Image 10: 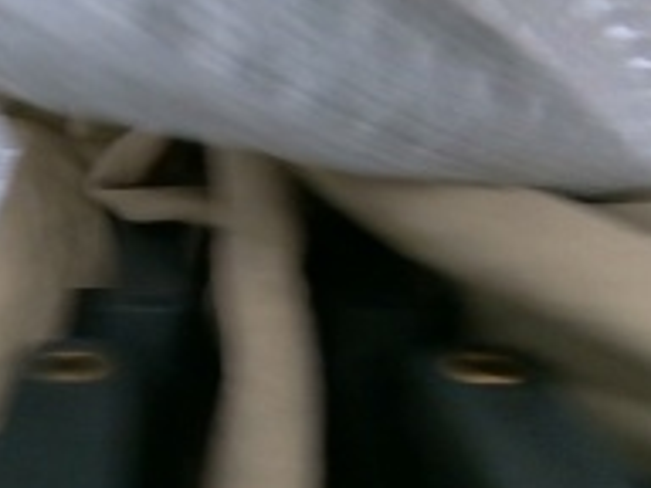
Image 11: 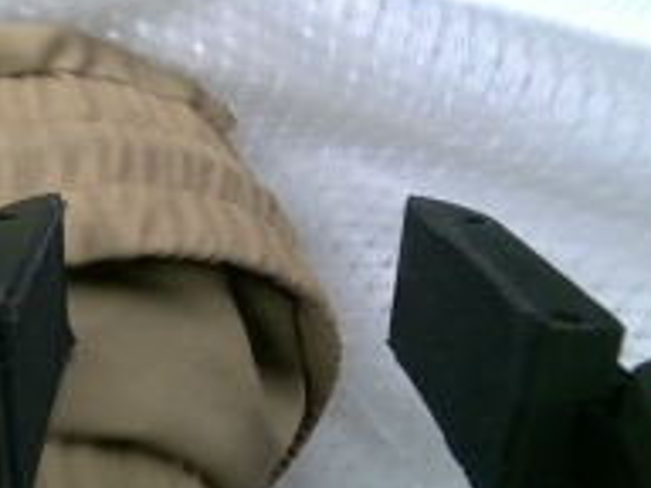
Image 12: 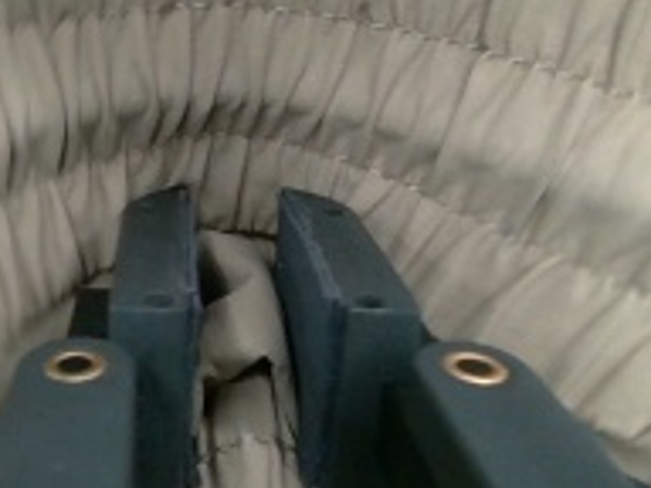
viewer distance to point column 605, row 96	4.4 inches.
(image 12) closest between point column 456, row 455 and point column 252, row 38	Point column 456, row 455.
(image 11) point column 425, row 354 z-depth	4.0 inches.
